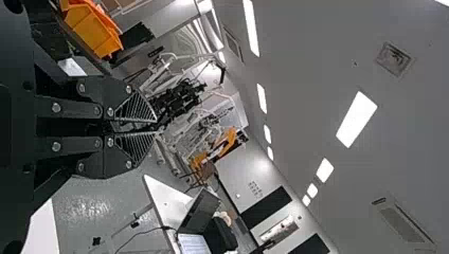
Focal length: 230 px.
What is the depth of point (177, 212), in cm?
121.4
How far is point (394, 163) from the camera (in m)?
2.80
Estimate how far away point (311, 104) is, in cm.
388.5
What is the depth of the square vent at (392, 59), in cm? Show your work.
True size ~ 26.0 cm
Endpoints: (380, 51), (406, 68)
Size in the image = sqrt((406 - 380)**2 + (68 - 51)**2) = 31 px
Distance = focal length * true size / size in the image = 230 * 26.0 / 31 = 192.9 cm
